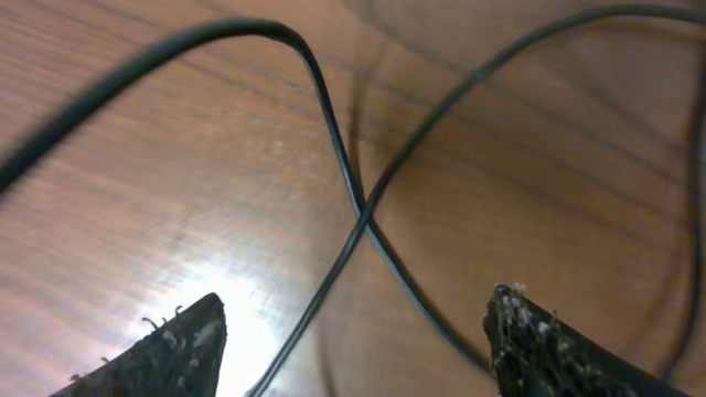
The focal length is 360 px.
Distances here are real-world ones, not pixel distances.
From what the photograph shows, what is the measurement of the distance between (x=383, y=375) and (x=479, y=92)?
0.150 m

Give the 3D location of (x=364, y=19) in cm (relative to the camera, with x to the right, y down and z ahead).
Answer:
(0.7, -8.8, 17.6)

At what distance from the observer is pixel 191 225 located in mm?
186

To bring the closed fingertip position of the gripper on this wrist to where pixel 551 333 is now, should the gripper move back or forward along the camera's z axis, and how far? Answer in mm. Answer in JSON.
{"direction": "back", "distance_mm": 26}

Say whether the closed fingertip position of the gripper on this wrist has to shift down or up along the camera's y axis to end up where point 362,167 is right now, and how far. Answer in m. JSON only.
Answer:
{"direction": "up", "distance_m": 0.050}

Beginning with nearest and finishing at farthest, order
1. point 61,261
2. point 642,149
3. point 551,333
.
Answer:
point 551,333 → point 642,149 → point 61,261

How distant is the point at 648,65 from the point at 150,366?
0.227 metres

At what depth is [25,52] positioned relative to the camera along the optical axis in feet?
0.616

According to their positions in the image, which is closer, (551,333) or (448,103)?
(551,333)

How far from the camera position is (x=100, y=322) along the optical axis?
191mm

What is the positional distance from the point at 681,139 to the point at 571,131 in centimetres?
5.1

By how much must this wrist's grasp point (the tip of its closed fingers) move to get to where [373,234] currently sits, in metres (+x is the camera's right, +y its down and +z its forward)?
(0.012, -0.016, 0.085)

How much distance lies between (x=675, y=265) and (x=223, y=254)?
0.224 metres

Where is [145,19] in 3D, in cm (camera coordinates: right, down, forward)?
(-10.6, -9.2, 18.3)

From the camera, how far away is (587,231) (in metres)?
0.174

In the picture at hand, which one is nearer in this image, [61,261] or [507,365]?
[507,365]

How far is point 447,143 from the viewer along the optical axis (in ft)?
0.579

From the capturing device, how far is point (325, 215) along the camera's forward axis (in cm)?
18.1

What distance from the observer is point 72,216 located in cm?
19.0

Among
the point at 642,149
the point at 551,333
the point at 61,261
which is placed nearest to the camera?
the point at 551,333

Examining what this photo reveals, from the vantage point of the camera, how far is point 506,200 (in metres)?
0.176

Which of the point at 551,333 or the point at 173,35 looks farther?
the point at 173,35

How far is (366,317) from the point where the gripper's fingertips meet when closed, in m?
0.092

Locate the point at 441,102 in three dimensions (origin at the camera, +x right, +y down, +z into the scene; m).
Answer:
(0.045, -0.047, 0.176)

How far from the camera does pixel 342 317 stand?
183 millimetres

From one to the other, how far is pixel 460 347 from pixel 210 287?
0.132 meters

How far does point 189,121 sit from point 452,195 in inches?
5.48
